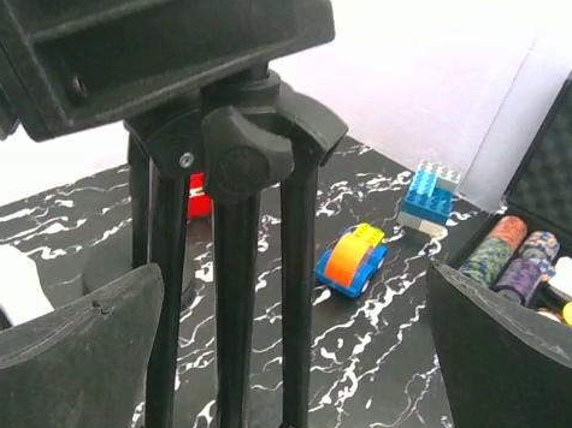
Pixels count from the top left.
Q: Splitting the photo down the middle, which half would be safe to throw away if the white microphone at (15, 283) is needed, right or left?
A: right
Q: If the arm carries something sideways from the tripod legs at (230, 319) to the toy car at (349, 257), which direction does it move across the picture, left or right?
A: right
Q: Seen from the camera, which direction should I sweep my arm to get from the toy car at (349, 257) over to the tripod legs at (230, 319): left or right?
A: left
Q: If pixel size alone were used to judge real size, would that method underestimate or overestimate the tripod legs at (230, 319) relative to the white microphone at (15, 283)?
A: overestimate
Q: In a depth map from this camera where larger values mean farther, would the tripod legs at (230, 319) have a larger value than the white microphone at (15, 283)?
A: no
